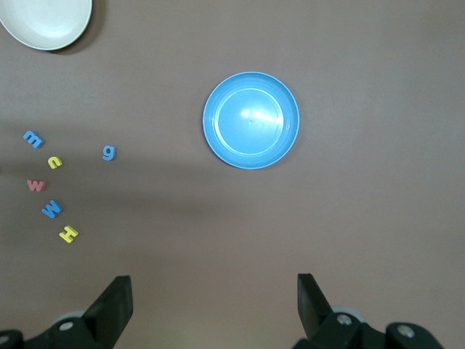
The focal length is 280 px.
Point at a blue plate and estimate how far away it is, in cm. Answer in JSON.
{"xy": [251, 113], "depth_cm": 59.1}
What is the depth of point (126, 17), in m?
0.578
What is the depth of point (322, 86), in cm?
58.4
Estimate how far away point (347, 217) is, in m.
0.620
